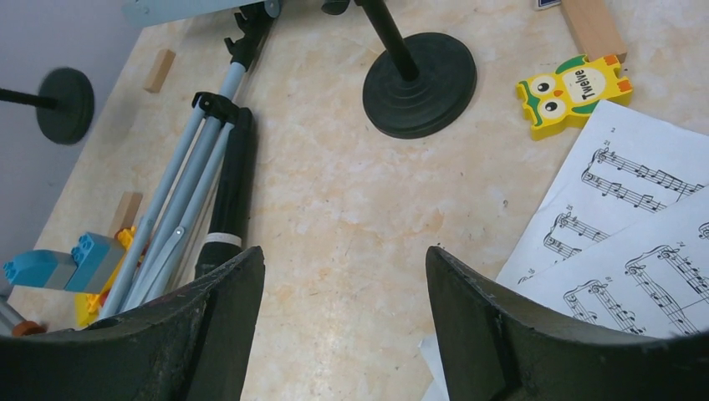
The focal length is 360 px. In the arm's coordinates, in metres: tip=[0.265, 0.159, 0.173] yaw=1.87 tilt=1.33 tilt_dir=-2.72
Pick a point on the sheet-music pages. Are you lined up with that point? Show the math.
Sheet-music pages: at (637, 229)
Spot straight below the gripper: (443, 306)
Offset right in the image: about 0.134 m
Offset up in the image: about 0.039 m
Image right, in the arm's axes = (cos(yaw), sin(yaw)) = (cos(1.87), sin(1.87)) = (-0.295, 0.956)
Image up, in the arm's axes = (-sin(yaw), cos(yaw)) = (-0.956, -0.295)
Move = offset right * image right + offset up * image up = 0.134 * (-0.295, 0.956) + 0.039 * (-0.956, -0.295) = (-0.077, 0.117) m
Goal = tip + move = (0.265, 0.159) + (-0.077, 0.117) = (0.188, 0.276) m
Length of the move = sqrt((-0.077)^2 + 0.117^2) = 0.140 m
Lined up (within 0.02 m)? 0.140 >= 0.02, so no
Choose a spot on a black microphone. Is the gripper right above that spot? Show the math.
Black microphone: at (227, 192)
Spot straight below the gripper: (443, 306)
Offset right in the image: about -0.210 m
Offset up in the image: about 0.129 m
Image right, in the arm's axes = (cos(yaw), sin(yaw)) = (cos(1.87), sin(1.87)) = (-0.295, 0.956)
Image up, in the arm's axes = (-sin(yaw), cos(yaw)) = (-0.956, -0.295)
Move = offset right * image right + offset up * image up = -0.210 * (-0.295, 0.956) + 0.129 * (-0.956, -0.295) = (-0.061, -0.239) m
Goal = tip + move = (0.265, 0.159) + (-0.061, -0.239) = (0.204, -0.080) m
Length of the move = sqrt((-0.061)^2 + (-0.239)^2) = 0.247 m
Lined up (within 0.02 m)? 0.247 >= 0.02, so no
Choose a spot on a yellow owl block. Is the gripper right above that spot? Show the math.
Yellow owl block: at (573, 92)
Spot straight below the gripper: (443, 306)
Offset right in the image: about 0.120 m
Offset up in the image: about 0.144 m
Image right, in the arm's axes = (cos(yaw), sin(yaw)) = (cos(1.87), sin(1.87)) = (-0.295, 0.956)
Image up, in the arm's axes = (-sin(yaw), cos(yaw)) = (-0.956, -0.295)
Move = offset right * image right + offset up * image up = 0.120 * (-0.295, 0.956) + 0.144 * (-0.956, -0.295) = (-0.173, 0.072) m
Goal = tip + move = (0.265, 0.159) + (-0.173, 0.072) = (0.092, 0.231) m
Length of the move = sqrt((-0.173)^2 + 0.072^2) = 0.187 m
Lined up (within 0.02 m)? 0.187 >= 0.02, so no
